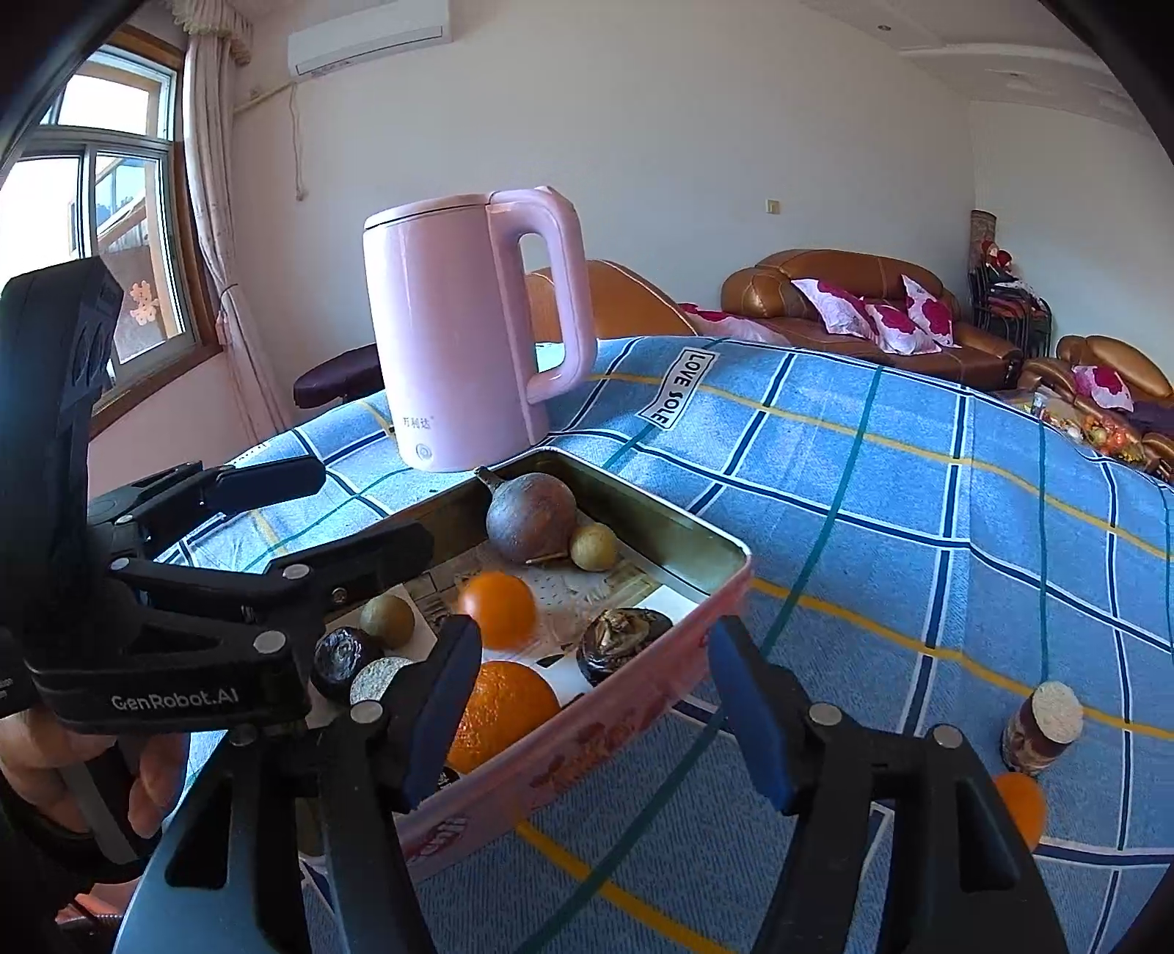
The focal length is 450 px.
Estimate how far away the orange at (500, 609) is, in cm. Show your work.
Real size ≈ 3.9 cm
Edge pixels: (475, 576), (526, 643)
Apparent size = √((526 - 475)² + (643 - 576)²) = 84 px
Distance from the camera = focal length × real size / apparent size = 450 × 3.9 / 84 = 20.9 cm
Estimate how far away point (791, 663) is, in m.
0.174
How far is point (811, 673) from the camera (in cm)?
16.7
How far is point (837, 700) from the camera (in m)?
0.153
